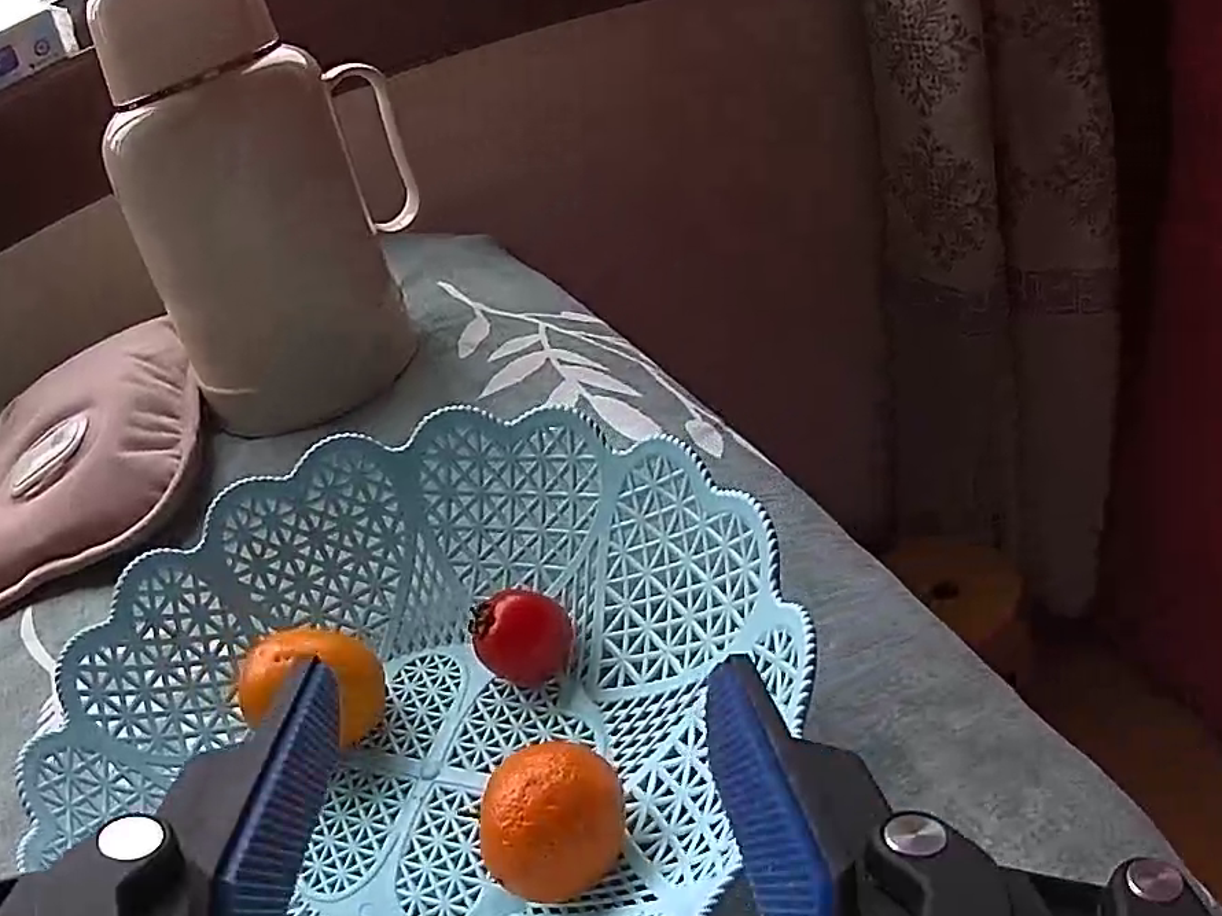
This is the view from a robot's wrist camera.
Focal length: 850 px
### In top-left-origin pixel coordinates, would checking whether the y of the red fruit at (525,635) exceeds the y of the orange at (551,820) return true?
no

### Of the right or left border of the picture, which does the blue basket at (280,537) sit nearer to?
left

